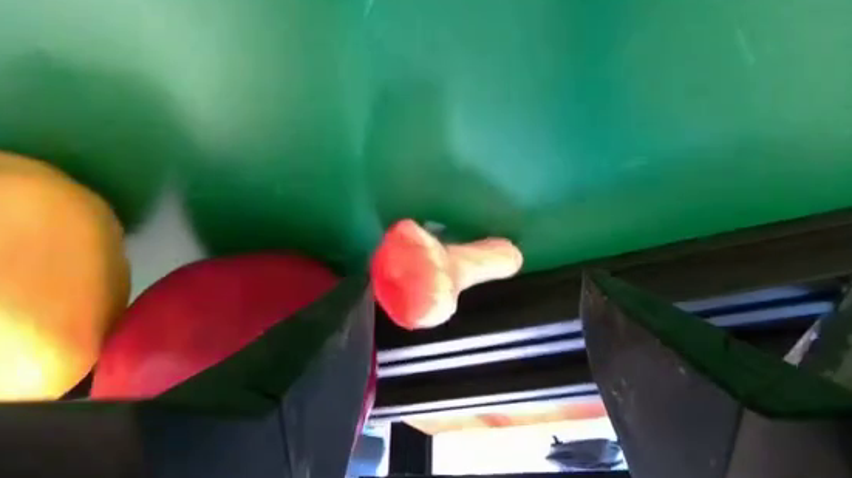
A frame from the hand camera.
Determine the left-right offset of the red fruit at (x=223, y=299) from the fingertips.
[a] right by 2.3 inches
[b] left by 2.3 inches
b
Which way should I jog the tool to line it up with the yellow fruit at (x=33, y=248), left or right?
[a] right
[b] left
b
From the camera's perspective on the wrist, up or down to point at the yellow fruit at (x=33, y=248)?
[a] down
[b] up
b
What's the camera's distance to the red fruit at (x=223, y=299)?
[a] 4.3 inches
[b] 18.2 inches
[c] 8.9 inches
a
